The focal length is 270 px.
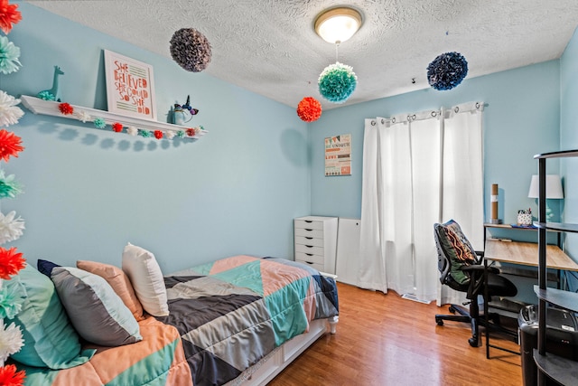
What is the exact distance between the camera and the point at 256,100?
11.2 ft

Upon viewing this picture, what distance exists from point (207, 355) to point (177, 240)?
4.40ft

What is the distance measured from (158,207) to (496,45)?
3281mm

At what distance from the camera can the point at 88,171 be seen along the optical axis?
6.64ft

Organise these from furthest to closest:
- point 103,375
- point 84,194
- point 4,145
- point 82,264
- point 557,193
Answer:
point 557,193, point 84,194, point 82,264, point 103,375, point 4,145

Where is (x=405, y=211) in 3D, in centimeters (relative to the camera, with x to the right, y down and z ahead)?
(148, 23, 337)

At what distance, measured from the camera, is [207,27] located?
2006 mm

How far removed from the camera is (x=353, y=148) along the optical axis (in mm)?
3852

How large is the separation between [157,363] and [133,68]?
2.20 metres

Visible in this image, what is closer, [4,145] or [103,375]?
[4,145]

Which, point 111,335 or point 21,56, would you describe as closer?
point 111,335

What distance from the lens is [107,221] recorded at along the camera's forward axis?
6.93ft

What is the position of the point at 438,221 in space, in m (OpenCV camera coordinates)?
(1.75, 0.33, 3.12)

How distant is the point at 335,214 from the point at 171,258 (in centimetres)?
242

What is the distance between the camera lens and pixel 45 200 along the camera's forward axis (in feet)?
5.99

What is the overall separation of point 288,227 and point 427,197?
74.1 inches

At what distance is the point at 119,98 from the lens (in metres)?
2.14

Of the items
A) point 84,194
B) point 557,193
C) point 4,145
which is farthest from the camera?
point 557,193

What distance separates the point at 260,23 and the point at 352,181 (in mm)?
2470

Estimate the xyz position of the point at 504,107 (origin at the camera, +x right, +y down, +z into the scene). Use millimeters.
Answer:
(2255, -898, 2787)

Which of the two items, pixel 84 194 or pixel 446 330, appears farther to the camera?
pixel 446 330

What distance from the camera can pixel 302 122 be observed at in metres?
4.19

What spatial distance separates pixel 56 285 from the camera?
1237mm
